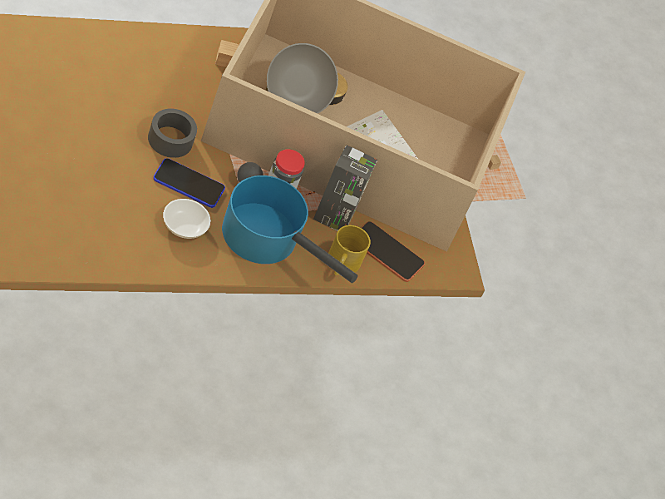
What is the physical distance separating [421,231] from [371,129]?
283 mm

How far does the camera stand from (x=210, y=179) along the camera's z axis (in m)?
4.440

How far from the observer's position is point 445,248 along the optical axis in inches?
177.02

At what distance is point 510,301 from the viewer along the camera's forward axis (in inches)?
223.58

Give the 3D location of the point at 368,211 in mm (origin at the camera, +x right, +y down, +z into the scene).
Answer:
(80, -84, 4493)

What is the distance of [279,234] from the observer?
173.29 inches

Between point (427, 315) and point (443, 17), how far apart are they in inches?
46.09

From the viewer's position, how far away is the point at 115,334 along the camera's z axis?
207.04 inches

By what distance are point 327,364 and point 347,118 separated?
3.082 feet

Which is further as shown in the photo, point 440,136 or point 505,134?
point 505,134

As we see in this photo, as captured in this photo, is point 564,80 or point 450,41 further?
point 564,80

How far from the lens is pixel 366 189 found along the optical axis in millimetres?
4444

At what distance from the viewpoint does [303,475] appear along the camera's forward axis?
5149 mm

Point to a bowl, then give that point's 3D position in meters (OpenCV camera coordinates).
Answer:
(186, 218), at (-0.314, -0.067, 4.361)

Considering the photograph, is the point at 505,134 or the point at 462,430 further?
the point at 505,134

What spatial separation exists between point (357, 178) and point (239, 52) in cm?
38.2

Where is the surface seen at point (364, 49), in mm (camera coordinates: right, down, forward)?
(74, -462, 4691)

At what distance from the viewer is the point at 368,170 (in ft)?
14.195
